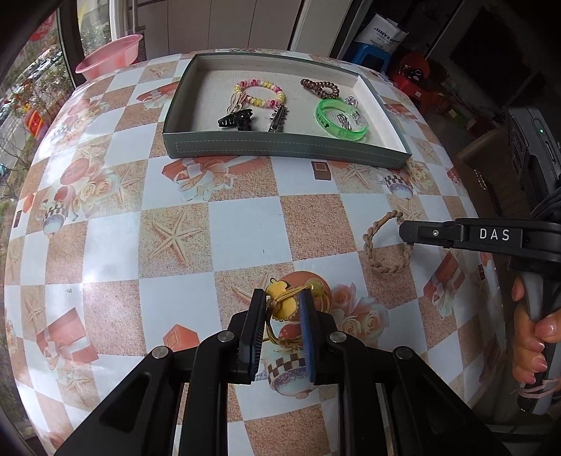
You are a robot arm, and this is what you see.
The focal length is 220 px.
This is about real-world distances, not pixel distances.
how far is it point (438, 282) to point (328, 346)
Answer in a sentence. The actual distance between point (438, 282) and point (328, 346) is close to 222 mm.
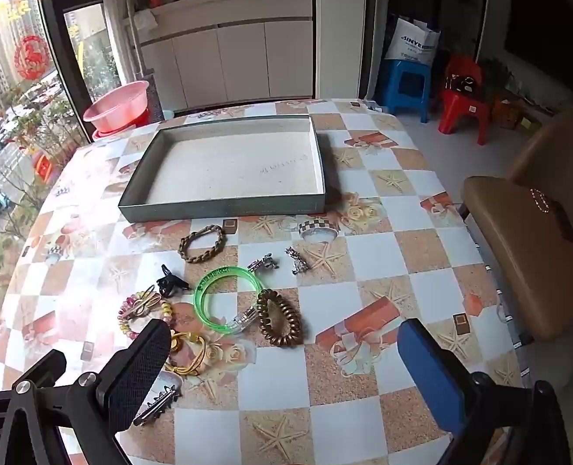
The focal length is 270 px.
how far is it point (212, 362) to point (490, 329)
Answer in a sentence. The actual distance between point (212, 362) and point (490, 329) is close to 317 mm.
